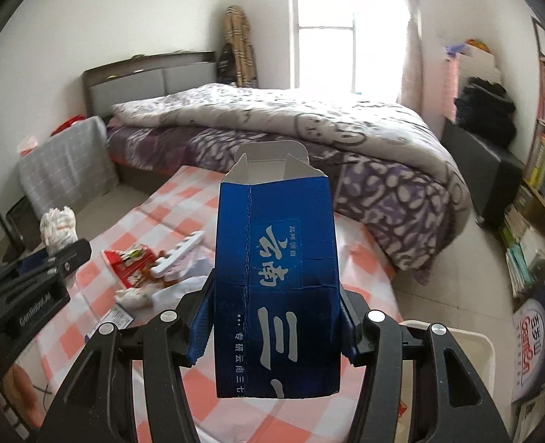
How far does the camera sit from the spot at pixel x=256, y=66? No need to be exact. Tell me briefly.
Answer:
The depth of the spot at pixel x=256, y=66 is 228 cm.
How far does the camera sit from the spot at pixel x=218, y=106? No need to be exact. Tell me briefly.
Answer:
The depth of the spot at pixel x=218, y=106 is 74 cm.
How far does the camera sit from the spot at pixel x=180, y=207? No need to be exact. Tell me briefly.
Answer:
The depth of the spot at pixel x=180, y=207 is 49 cm.
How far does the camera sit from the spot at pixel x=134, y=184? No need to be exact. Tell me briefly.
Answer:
The depth of the spot at pixel x=134, y=184 is 114 cm.
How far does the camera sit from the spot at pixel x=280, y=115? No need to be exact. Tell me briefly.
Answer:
The depth of the spot at pixel x=280, y=115 is 60 cm.
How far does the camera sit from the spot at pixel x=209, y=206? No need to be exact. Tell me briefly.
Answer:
The depth of the spot at pixel x=209, y=206 is 49 cm.
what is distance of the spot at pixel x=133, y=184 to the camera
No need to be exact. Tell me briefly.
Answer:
The spot at pixel x=133, y=184 is at a depth of 115 cm.
